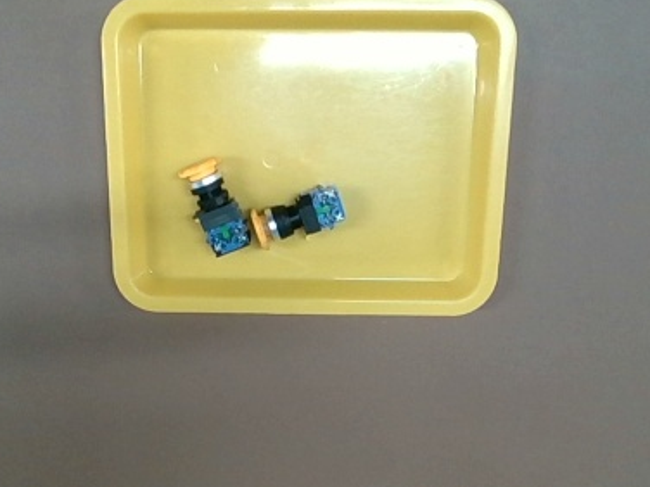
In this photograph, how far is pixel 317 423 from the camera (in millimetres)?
634

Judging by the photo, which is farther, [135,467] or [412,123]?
[135,467]

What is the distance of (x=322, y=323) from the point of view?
0.614 metres

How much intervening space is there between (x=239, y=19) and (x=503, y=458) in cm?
46.8

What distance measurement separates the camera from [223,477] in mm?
643

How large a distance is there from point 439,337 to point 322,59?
0.882 ft

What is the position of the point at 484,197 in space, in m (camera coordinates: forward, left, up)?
(0.574, -0.134, 0.038)

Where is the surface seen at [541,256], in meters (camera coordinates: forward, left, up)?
(0.606, -0.192, -0.012)

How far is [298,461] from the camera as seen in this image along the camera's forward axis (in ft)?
2.104

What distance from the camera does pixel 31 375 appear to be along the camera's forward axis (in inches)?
24.33

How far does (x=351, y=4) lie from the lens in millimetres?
538

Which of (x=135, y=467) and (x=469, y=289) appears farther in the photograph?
(x=135, y=467)

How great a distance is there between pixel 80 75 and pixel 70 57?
0.016m

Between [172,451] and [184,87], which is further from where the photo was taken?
[172,451]

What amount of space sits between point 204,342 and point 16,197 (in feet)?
0.704

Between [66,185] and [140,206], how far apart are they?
7.0 centimetres

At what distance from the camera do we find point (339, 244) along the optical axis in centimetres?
60.1

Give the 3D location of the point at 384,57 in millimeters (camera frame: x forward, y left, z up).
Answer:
(569, -49, 155)

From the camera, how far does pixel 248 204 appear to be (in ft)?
1.940

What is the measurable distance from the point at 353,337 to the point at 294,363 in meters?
0.060

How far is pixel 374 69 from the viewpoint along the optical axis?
57.0cm
